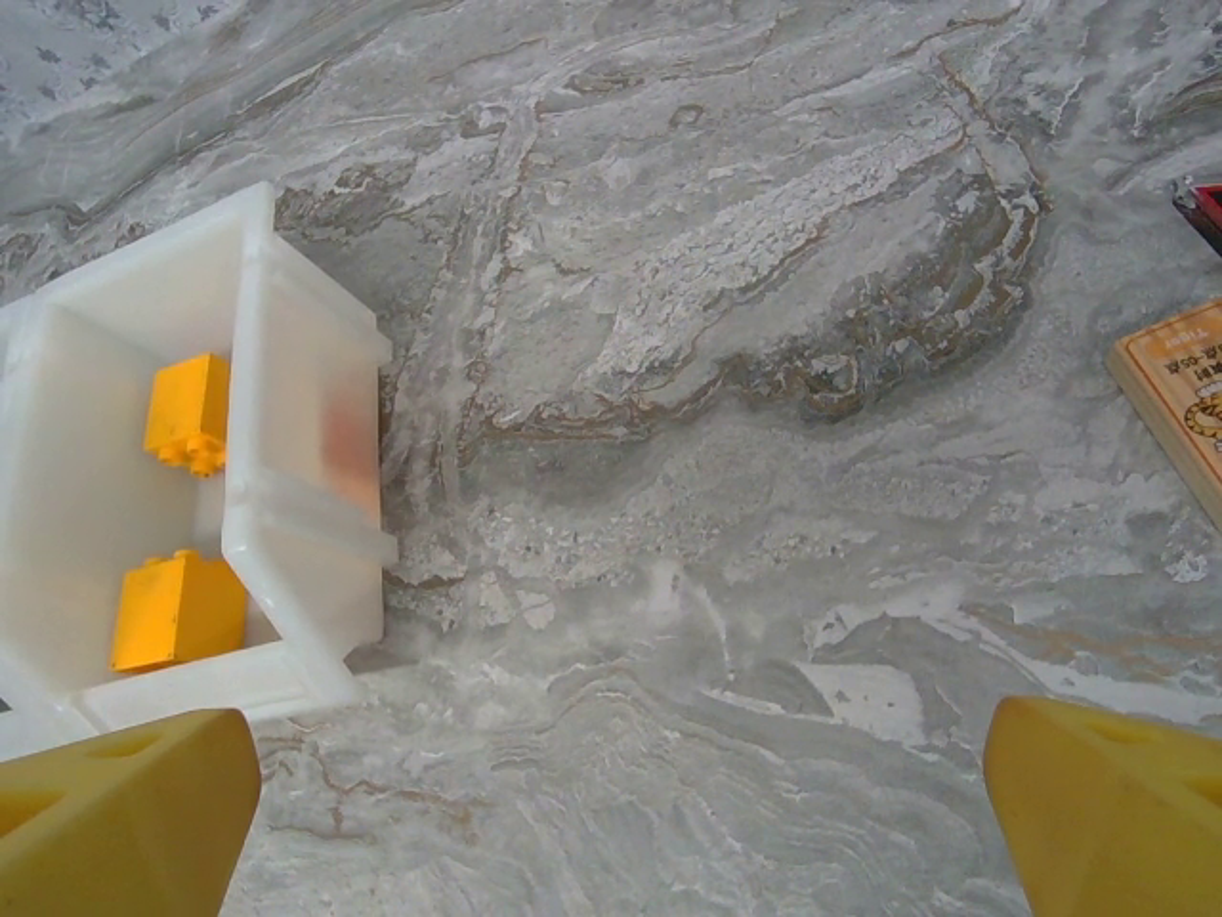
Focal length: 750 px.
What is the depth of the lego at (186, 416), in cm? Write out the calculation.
Real size ~ 4.5 cm
Opposite edges: (185, 464), (189, 359)
Size in the image = sqrt((189 - 185)**2 + (464 - 359)**2) = 105 px
Depth = focal length * real size / size in the image = 750 * 4.5 / 105 = 32.1 cm
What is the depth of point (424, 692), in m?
0.262
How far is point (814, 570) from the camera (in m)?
0.226
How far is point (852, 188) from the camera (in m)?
0.266
